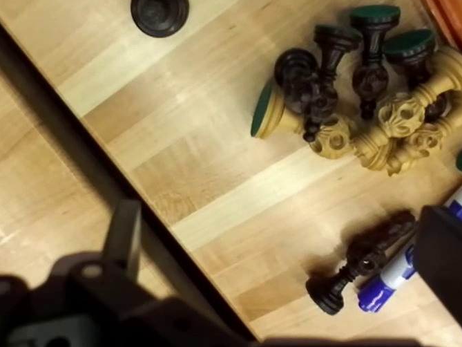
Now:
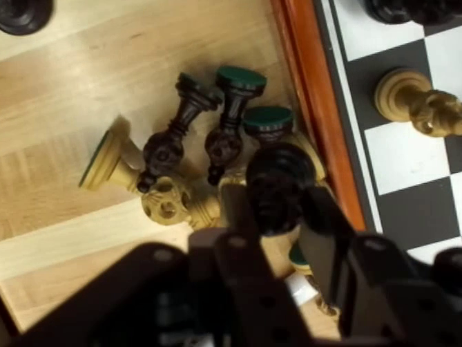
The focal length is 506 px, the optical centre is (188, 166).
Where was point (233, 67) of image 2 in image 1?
[362, 6]
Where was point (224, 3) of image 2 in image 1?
out of view
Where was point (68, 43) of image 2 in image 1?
[209, 30]
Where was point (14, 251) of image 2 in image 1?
[199, 223]
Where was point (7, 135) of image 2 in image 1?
[173, 124]
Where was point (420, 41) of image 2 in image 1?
out of view
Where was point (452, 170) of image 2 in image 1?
out of view
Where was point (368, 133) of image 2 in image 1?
out of view
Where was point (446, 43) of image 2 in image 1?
out of view
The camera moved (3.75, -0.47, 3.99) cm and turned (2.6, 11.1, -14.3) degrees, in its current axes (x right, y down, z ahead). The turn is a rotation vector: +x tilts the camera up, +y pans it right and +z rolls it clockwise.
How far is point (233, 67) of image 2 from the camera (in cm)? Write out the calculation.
Same point in image 1: (362, 6)
Lens distortion: small
Without the rotation = (362, 6) rotated by (-2.6, -11.1, 14.3) degrees = (286, 71)
Parallax in x = 286 − 233 = 53 px
Pixels from centre = 286 − 188 = 98 px
Depth = (focal length × move right − pixels from centre × move ahead) / parallax = (506 × 3.75 − 98 × 3.99) / 53 = (1897.5 − 391.02) / 53 = 1506.48 / 53 = 28.4 cm
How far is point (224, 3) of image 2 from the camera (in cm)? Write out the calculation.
Same point in image 1: out of view, so can't triangulate
Estimated depth ≈ 27.6 cm
